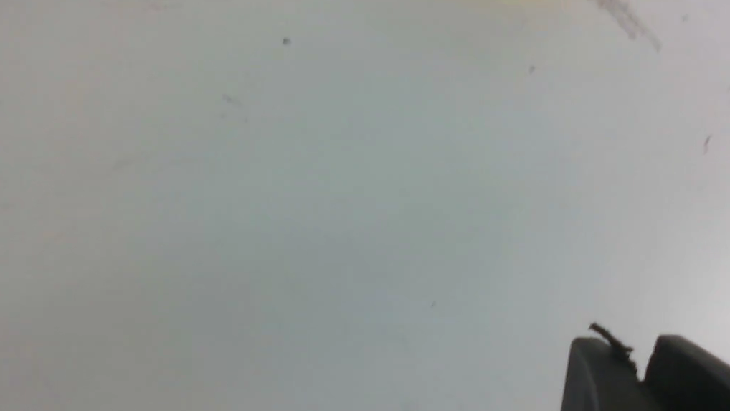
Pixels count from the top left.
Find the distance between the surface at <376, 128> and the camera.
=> 427 millimeters.
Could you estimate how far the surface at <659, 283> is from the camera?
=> 406 millimeters.
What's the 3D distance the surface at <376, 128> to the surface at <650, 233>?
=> 193 millimeters.
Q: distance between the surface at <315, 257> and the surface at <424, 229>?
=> 70 millimeters.
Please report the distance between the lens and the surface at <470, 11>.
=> 497 millimeters.
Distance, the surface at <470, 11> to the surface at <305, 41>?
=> 133 millimeters.
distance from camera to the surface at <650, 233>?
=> 425 millimeters.
